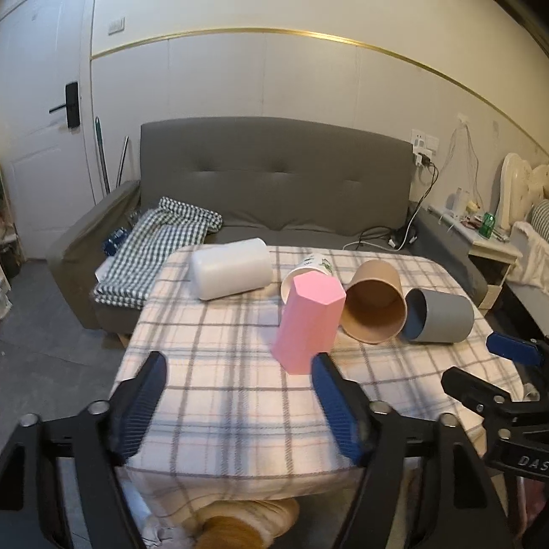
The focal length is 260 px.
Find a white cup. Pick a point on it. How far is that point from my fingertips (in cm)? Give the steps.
Where the fingertips would meet: pixel (237, 356), depth ≈ 13.1 cm
White cup: pixel (231, 267), depth ≈ 32.4 cm
Ahead = object depth − fingertip depth = 32.4 − 13.1 = 19.3 cm
Right of the fingertips ≈ -0.7 cm
Down from the fingertips ≈ -6.0 cm
Distance = √(ahead² + right² + down²) = √(19.3² + (-0.7)² + (-6.0)²) = 20.2 cm
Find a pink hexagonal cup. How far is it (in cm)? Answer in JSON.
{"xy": [309, 322], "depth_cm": 22.2}
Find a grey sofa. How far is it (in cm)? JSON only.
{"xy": [273, 190], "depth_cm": 94.1}
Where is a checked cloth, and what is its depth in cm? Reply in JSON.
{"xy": [159, 248], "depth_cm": 77.6}
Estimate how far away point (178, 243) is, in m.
0.79
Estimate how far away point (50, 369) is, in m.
0.79
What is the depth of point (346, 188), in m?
0.90
